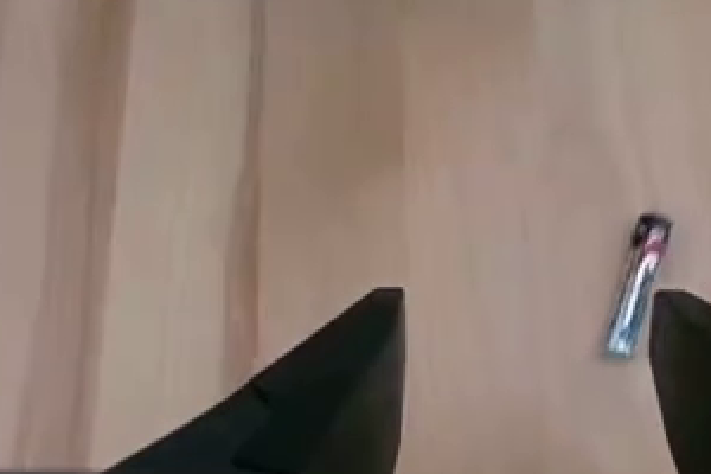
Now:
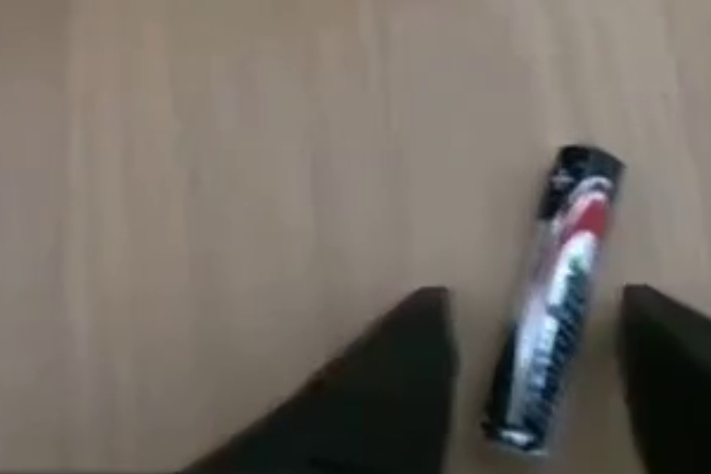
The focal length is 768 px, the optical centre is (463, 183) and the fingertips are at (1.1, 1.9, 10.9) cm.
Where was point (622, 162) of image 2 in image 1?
[672, 222]
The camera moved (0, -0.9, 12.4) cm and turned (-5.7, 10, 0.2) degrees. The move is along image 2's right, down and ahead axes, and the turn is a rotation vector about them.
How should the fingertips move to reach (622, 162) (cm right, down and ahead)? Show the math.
In image 1: (672, 222)
Lens distortion: small
Corrected for the turn = (672, 222) rotated by (5.7, -10, -0.2) degrees = (533, 145)
Disparity in x = 533 - 622 = -89 px
Pixels from centre = 533 - 463 = 70 px
Depth = (focal length * move right - pixels from centre * move ahead) / disparity = (768 * 0 - 70 * 12.4) / (-89) = (0 - 868) / (-89) = -868 / (-89) = 9.8 cm
Right of the camera = (x - centre x) * depth / focal length = (622 - 463) * 9.8 / 768 = 2.0 cm
Down from the camera = (y - centre y) * depth / focal length = (162 - 183) * 9.8 / 768 = -0.3 cm
Offset = (right, down, depth) - fingertips = (2.0, -0.3, 9.8) - (1.1, 1.9, 10.9) = (0.9, -2.2, -1.1) cm
Between the fingers? no
